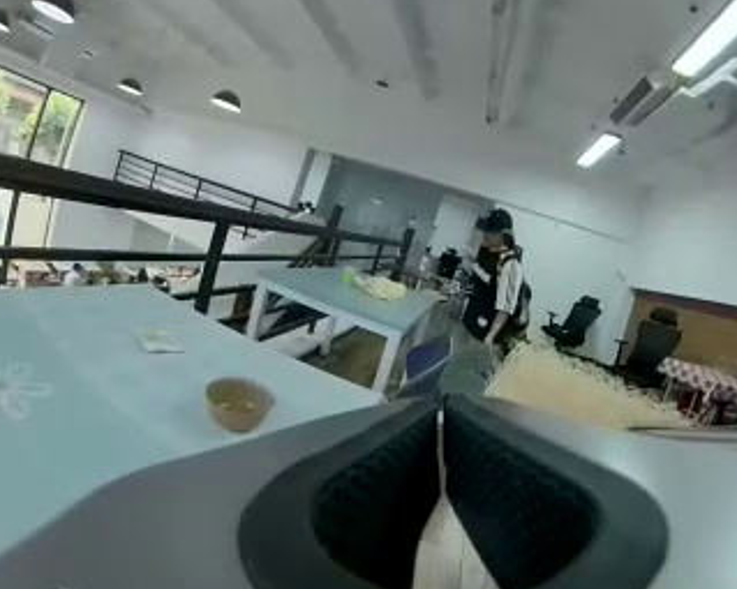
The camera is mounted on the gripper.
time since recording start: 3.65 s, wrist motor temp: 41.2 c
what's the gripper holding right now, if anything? the gripper doesn't seem to be holding anything.
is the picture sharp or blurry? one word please blurry
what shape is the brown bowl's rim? the rim of the bowl is round.
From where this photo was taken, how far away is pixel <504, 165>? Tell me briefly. Approximately 5.10 metres.
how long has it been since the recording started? 3.65 seconds
